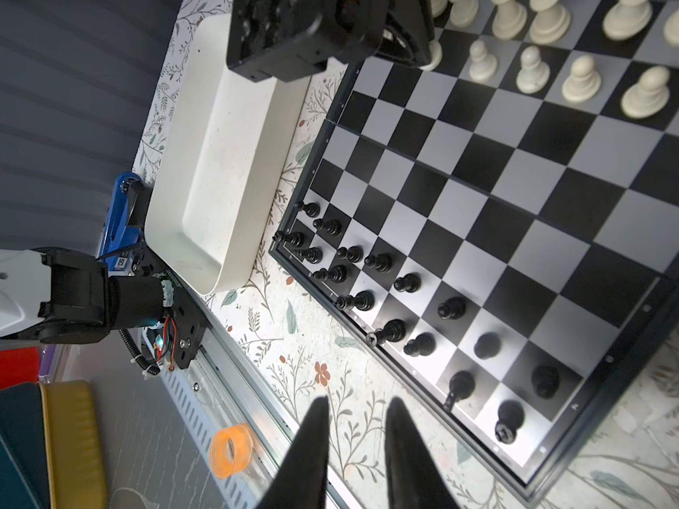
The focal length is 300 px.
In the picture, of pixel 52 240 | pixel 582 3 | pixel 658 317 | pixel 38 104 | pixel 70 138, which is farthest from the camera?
pixel 52 240

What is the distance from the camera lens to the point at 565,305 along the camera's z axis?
0.145 metres

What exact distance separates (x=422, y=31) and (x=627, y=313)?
16.1 centimetres

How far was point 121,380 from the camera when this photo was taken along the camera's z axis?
1.642 feet

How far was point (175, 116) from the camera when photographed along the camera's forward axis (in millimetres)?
385

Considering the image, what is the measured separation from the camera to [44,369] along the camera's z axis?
29.70 inches

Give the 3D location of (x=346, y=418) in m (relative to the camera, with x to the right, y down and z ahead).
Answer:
(0.007, 0.124, 0.245)

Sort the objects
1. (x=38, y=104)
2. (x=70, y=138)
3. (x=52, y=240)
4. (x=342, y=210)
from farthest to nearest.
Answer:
(x=52, y=240) → (x=70, y=138) → (x=38, y=104) → (x=342, y=210)

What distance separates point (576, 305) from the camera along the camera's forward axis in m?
0.142

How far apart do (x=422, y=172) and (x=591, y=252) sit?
10.3 cm

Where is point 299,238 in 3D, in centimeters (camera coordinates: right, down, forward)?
(-3.4, -1.3, 25.9)

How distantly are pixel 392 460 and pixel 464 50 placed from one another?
0.712ft

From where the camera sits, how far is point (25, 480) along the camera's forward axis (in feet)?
1.429

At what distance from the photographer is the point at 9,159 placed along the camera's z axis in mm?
495

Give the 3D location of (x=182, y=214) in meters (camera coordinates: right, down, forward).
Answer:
(-0.214, -0.053, 0.424)

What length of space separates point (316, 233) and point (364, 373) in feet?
0.369

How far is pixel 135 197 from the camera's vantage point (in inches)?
18.65

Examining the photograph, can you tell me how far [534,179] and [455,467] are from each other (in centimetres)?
17.4

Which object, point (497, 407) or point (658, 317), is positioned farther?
point (497, 407)

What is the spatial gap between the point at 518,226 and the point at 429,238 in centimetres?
5.2

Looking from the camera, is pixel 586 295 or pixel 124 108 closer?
pixel 586 295

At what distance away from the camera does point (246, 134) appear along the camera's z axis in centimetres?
35.3

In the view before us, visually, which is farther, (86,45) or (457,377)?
(86,45)
